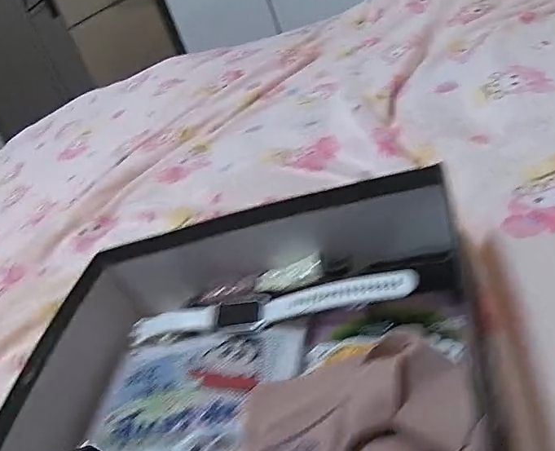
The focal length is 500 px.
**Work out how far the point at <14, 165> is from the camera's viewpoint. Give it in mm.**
1203

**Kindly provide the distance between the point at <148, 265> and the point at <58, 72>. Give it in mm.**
2639

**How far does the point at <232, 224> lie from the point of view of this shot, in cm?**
39.6

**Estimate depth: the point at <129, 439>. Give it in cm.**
32.2

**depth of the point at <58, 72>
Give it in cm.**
260.8

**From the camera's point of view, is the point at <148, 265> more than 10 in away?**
yes

